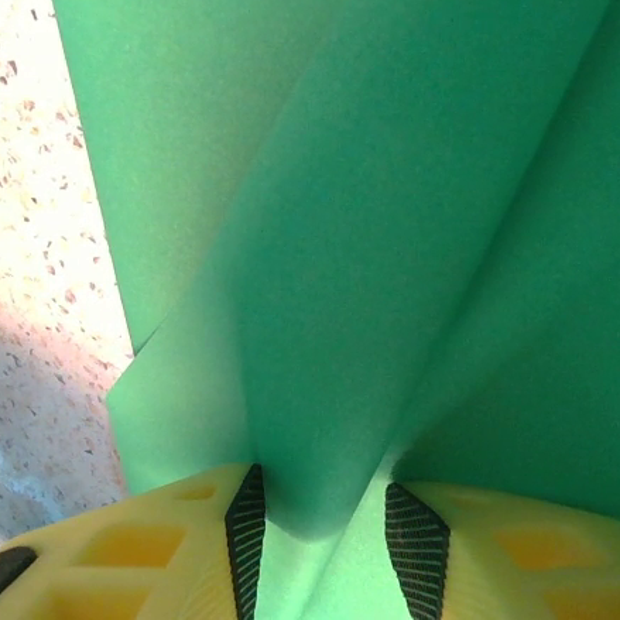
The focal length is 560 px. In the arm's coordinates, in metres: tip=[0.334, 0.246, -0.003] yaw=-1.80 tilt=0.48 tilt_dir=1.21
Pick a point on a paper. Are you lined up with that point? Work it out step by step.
Paper: pixel (414, 225)
Spot straight below the gripper: (339, 492)
Gap right in the picture: about 0.011 m
Gap up in the picture: about 0.049 m
Picture right, in the arm's axes = (cos(yaw), sin(yaw)) = (cos(-1.80), sin(-1.80)) = (-0.227, -0.974)
Picture up, in the arm's axes = (-sin(yaw), cos(yaw)) = (0.974, -0.227)
Move = gap right * picture right + gap up * picture up = 0.011 * (-0.227, -0.974) + 0.049 * (0.974, -0.227) = (0.045, -0.022) m
Target = tip + move = (0.334, 0.246) + (0.045, -0.022) = (0.379, 0.224) m
Distance to move = sqrt(0.045^2 + (-0.022)^2) = 0.050 m
Lined up (within 0.02 m)? 0.050 >= 0.02, so no
